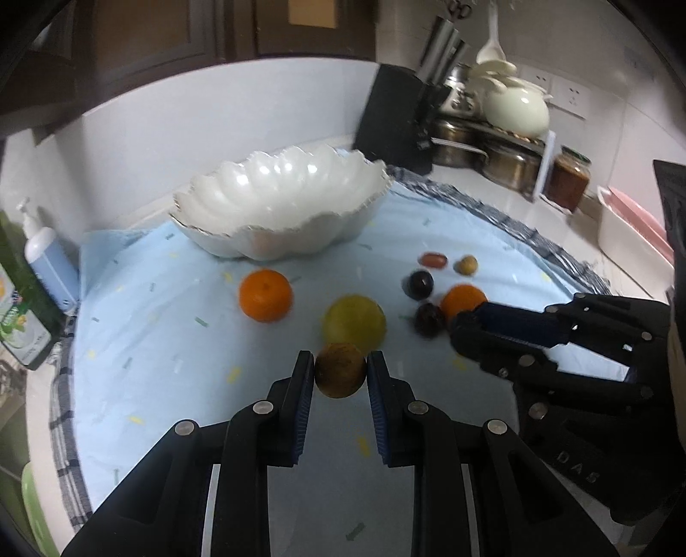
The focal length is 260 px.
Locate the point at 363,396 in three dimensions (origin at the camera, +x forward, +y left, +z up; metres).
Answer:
(0.176, -0.017, -0.074)

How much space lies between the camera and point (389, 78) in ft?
1.162

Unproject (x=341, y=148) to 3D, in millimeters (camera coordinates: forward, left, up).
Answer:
(518, -4, 312)

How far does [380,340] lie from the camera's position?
0.191 metres

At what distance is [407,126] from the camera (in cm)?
39.7

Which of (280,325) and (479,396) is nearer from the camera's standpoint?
(479,396)

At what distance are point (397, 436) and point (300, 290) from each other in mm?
194

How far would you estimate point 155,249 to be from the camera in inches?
12.24

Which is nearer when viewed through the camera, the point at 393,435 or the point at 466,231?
the point at 393,435

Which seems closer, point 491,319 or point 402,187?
point 491,319

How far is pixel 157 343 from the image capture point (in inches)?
7.93

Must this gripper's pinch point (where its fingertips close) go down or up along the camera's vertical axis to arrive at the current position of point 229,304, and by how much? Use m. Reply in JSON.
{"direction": "up", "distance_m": 0.022}

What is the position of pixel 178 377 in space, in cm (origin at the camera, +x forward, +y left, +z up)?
(18.0, 13.3, -7.1)

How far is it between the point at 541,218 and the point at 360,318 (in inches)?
18.14

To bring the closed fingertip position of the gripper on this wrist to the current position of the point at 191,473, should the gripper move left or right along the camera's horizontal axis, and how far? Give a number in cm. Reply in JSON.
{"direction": "left", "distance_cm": 4.0}

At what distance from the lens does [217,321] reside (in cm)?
22.3

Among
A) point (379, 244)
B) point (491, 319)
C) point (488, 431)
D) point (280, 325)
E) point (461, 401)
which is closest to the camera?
point (488, 431)

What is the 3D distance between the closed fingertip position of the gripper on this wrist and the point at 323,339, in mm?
82

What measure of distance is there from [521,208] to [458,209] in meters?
0.199

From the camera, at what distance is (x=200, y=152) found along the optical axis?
1.111 feet

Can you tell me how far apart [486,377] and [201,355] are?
23.3cm

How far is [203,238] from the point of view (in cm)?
22.3

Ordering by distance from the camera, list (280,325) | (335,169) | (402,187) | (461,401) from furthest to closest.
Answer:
1. (402,187)
2. (335,169)
3. (280,325)
4. (461,401)

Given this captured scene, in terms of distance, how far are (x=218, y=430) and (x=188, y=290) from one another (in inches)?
8.81

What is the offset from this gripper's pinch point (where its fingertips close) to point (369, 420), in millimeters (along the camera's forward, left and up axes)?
(32, -20, -52)

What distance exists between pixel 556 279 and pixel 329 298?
27.6 cm

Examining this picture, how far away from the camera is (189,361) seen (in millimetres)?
192
